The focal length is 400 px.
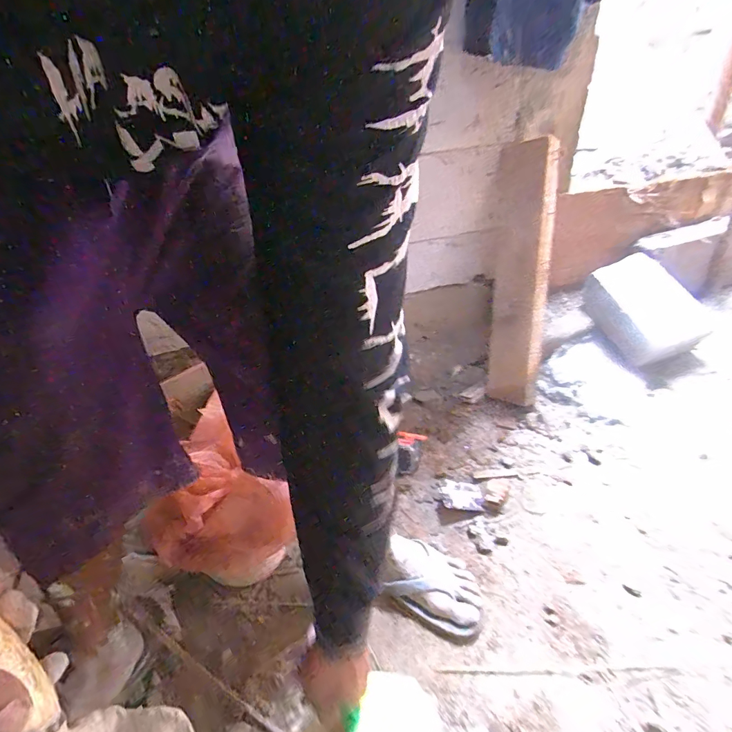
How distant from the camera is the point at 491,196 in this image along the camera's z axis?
1072 millimetres

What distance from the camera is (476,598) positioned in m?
0.676

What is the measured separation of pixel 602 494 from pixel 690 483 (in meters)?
0.181

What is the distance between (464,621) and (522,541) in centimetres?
22.1

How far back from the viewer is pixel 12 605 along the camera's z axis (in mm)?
240

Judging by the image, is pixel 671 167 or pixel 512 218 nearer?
pixel 512 218

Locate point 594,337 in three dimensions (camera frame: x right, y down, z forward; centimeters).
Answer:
(65.1, -7.9, 112.3)

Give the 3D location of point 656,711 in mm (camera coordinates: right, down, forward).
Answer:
(420, 501, 560)

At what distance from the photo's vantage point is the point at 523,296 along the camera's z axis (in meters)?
1.011

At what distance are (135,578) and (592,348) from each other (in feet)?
4.086

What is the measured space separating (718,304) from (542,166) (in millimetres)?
1022

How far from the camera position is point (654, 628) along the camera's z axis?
0.640m

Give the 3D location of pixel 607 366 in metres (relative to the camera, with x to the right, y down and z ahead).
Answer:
(0.678, 0.003, 1.101)

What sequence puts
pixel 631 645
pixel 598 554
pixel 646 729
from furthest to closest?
pixel 598 554, pixel 631 645, pixel 646 729

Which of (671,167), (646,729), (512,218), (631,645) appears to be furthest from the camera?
(671,167)

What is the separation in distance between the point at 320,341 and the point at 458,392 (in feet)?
3.103

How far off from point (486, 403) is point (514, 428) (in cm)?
10.1

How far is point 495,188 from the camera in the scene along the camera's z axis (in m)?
1.063

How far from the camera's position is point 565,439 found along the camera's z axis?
96.7cm

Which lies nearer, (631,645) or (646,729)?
(646,729)

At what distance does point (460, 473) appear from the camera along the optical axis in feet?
3.061

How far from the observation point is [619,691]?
1.912 ft

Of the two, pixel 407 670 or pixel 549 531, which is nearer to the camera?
pixel 407 670
